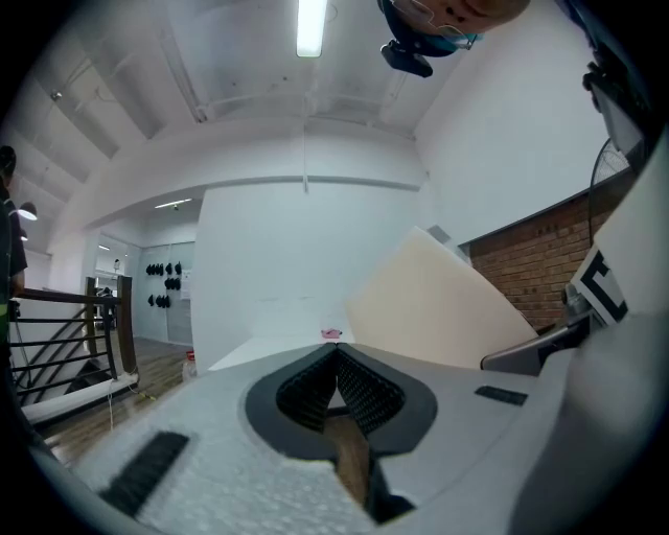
**Question:** Depth reading at the spot at (309, 143)?
A) 1.1 feet
B) 0.5 feet
C) 2.3 feet
D) 4.9 feet
**Answer:** D)

**Question:** Length of the straight line joining the spot at (309, 143) and the spot at (274, 264)?
A) 4.6 feet
B) 0.6 feet
C) 2.3 feet
D) 1.2 feet
**Answer:** A)

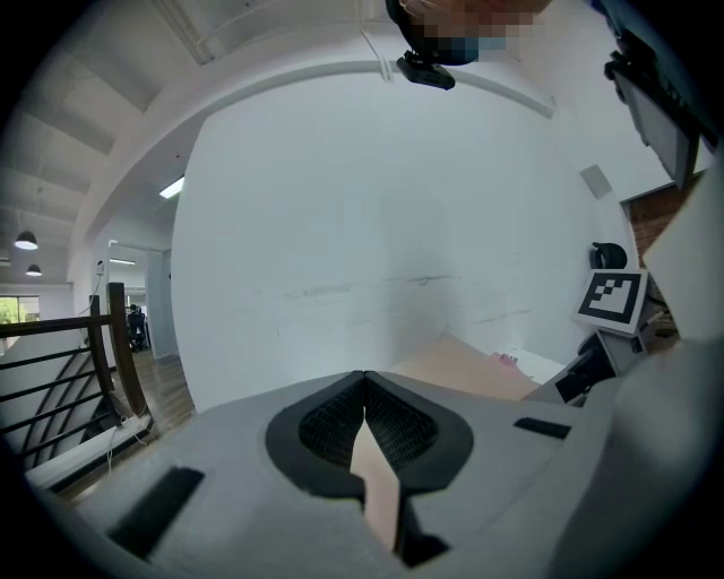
**Question:** Depth reading at the spot at (365, 144)?
A) 4.6 feet
B) 1.6 feet
C) 2.7 feet
D) 7.7 feet
**Answer:** B)

**Question:** Length of the straight line joining the spot at (382, 238) and the spot at (489, 286)?
A) 3.0 feet
B) 1.2 feet
C) 0.8 feet
D) 1.9 feet
**Answer:** B)

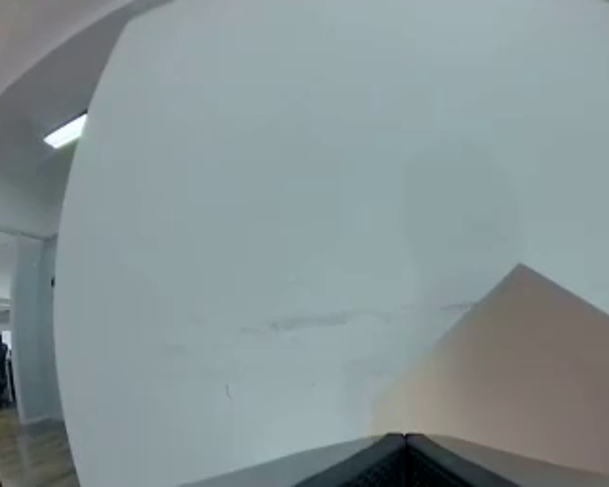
**Question:** Depth reading at the spot at (236, 288)?
A) 2.8 feet
B) 1.8 feet
**Answer:** B)

**Question:** Length of the straight line joining the spot at (398, 77) and the spot at (231, 250)?
A) 1.7 feet
B) 2.7 feet
**Answer:** A)

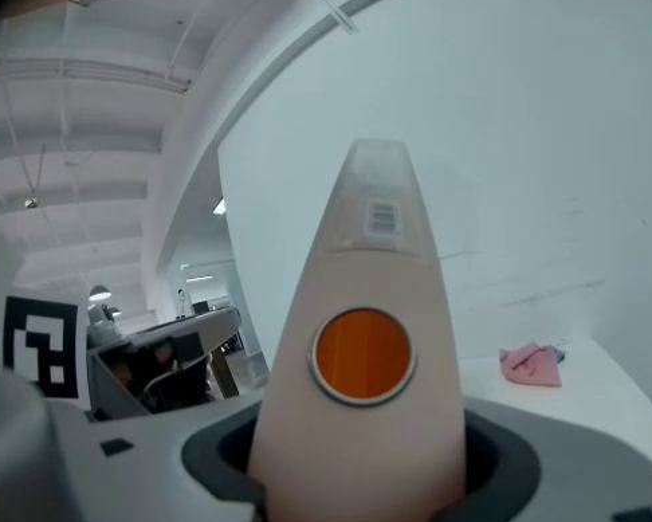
**Question:** Depth reading at the spot at (213, 267)?
A) 8.0 feet
B) 15.0 feet
C) 4.2 feet
D) 2.2 feet
**Answer:** B)

**Question:** Length of the straight line joining the spot at (365, 385) and the spot at (376, 270)?
**Answer:** 0.2 feet

